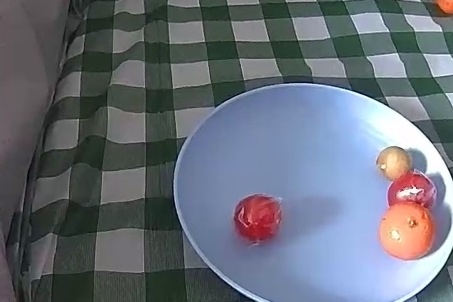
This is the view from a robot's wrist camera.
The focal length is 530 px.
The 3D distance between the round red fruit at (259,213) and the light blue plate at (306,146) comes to 0.088 m.
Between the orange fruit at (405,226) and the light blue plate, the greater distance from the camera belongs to the light blue plate.
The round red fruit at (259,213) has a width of 0.030 m.
